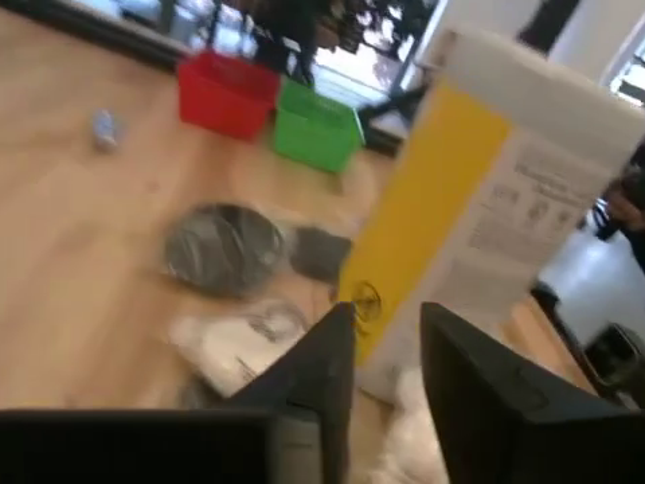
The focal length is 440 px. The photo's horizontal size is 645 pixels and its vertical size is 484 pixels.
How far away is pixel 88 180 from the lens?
359mm

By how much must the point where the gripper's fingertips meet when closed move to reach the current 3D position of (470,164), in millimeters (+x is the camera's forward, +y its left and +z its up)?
(95, -53, 57)

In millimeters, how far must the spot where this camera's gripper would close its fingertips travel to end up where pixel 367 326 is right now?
158

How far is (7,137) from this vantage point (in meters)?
0.365

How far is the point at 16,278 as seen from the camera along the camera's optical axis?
25.7 centimetres

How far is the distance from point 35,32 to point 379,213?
561 mm

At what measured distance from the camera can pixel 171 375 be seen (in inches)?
9.47

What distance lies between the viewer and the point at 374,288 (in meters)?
0.256

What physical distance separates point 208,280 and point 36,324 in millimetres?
98

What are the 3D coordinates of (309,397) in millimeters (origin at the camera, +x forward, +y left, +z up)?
(61, 2, -22)

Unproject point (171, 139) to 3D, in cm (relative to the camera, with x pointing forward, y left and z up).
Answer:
(47.1, 15.9, 10.8)

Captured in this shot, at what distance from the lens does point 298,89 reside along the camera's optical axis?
63.3 centimetres

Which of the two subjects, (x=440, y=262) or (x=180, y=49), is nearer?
(x=440, y=262)

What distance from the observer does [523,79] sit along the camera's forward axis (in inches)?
7.13

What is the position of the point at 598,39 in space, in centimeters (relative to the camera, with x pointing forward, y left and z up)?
(383.2, -255.3, 187.2)

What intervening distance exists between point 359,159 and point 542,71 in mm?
477

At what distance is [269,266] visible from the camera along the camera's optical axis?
33.6 centimetres

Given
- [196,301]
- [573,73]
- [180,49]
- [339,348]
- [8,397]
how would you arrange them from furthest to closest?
[180,49], [196,301], [8,397], [573,73], [339,348]

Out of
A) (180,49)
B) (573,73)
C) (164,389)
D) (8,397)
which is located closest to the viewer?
(573,73)

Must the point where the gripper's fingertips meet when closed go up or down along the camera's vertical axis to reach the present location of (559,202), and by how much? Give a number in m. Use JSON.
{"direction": "up", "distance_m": 0.039}

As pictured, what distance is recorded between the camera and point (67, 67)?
0.521 m

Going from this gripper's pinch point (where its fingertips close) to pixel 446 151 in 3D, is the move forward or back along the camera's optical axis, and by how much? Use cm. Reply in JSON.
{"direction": "forward", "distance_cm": 10.3}

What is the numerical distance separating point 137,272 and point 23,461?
0.278m

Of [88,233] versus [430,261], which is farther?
[88,233]

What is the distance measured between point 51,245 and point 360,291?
19.9 cm

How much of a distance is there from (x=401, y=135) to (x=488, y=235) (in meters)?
0.595

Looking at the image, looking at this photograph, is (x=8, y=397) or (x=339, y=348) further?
(x=8, y=397)
